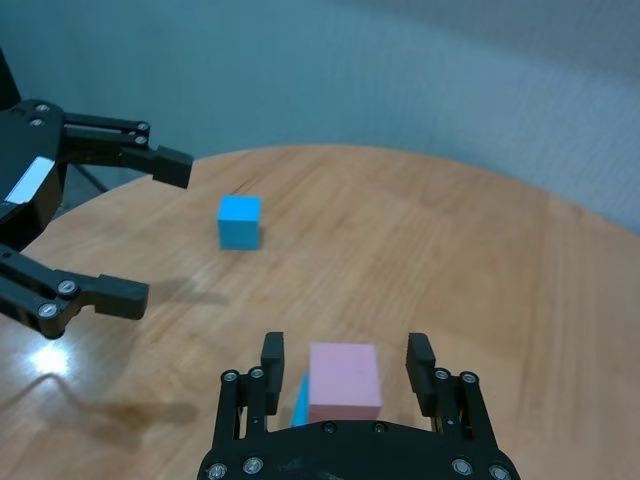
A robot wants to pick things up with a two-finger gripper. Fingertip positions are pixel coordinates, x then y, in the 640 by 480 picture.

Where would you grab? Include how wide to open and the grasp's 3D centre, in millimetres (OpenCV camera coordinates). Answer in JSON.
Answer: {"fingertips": [[207, 230], [273, 232]], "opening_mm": 52, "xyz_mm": [-63, -9, 316]}

